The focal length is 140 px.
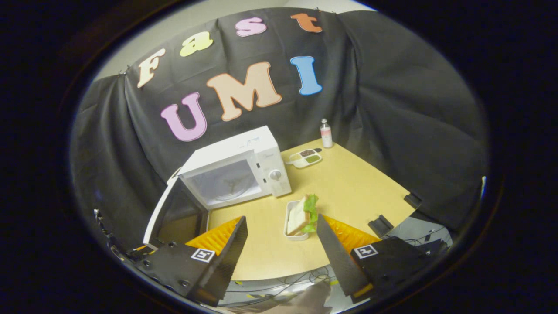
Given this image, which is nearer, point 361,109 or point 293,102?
point 293,102

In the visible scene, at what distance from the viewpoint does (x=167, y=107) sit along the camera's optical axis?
0.59 metres

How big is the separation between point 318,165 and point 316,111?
41.8cm

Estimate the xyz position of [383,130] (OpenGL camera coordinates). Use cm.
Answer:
(75.1, 24.9, -78.0)

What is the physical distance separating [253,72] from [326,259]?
0.97 meters

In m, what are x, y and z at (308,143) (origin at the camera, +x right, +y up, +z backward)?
(0.201, 0.138, -0.936)

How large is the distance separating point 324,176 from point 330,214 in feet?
0.75

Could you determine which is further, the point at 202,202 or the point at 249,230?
the point at 202,202

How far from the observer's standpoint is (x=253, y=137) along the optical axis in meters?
0.57

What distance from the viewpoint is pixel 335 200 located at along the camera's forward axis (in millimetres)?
466

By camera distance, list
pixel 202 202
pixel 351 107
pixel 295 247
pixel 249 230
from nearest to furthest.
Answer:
pixel 295 247 < pixel 249 230 < pixel 202 202 < pixel 351 107

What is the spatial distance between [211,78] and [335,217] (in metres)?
0.94

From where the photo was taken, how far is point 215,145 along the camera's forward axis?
64.8cm

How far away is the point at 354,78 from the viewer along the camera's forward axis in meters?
0.74

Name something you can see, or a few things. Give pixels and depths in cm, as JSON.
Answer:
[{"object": "small bottle", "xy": [326, 132], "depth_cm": 75.6}, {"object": "microwave", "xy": [235, 168], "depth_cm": 73.2}, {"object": "sandwich", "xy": [301, 213], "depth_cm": 36.0}]

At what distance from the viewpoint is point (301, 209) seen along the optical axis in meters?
0.38

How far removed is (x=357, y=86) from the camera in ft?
2.54

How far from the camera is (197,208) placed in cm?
48.2
